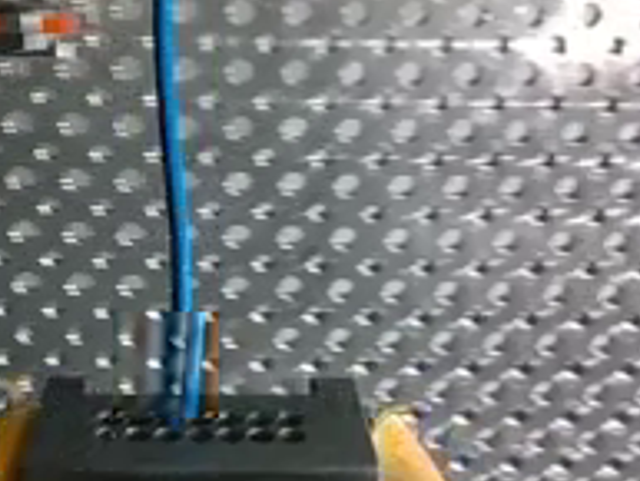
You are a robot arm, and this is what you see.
Operator: What's the depth to the surface at (150, 276)? Roughly is fine. Tell me briefly.
Robot: The depth of the surface at (150, 276) is 37 centimeters.
Operator: what is distance between the surface at (150, 276) and the surface at (310, 223)
Roughly is fine. Tell me briefly.
Robot: The surface at (150, 276) and the surface at (310, 223) are 6 centimeters apart.
Operator: camera to the surface at (104, 104) distance pls
Roughly is fine. Tell me briefly.
Robot: The surface at (104, 104) sits 35 centimeters from the camera.
Operator: So how far away from us is the surface at (432, 426) in this picture? Roughly is fine. Tell me briefly.
Robot: The depth of the surface at (432, 426) is 40 centimeters.
Operator: What distance separates the surface at (28, 366) from the camera? Roughly is fine. Tell me briefly.
Robot: The surface at (28, 366) lies at roughly 37 centimeters from the camera.
